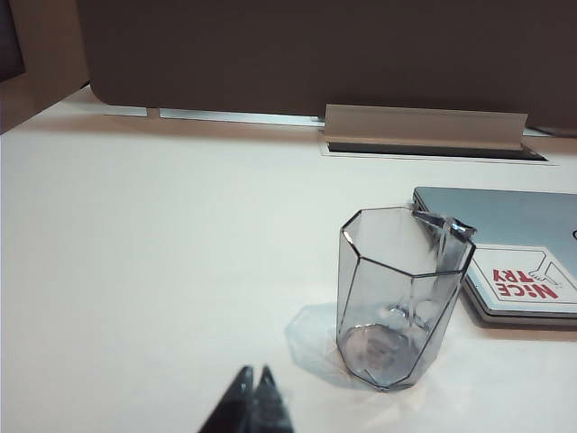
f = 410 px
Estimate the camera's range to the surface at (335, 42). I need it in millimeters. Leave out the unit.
696
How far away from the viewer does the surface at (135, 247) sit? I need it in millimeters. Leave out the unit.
406
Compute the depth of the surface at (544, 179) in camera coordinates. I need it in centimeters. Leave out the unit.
62.6
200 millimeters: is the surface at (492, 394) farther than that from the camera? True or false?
True
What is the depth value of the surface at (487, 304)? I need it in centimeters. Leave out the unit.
33.0
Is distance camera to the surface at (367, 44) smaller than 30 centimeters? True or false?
False
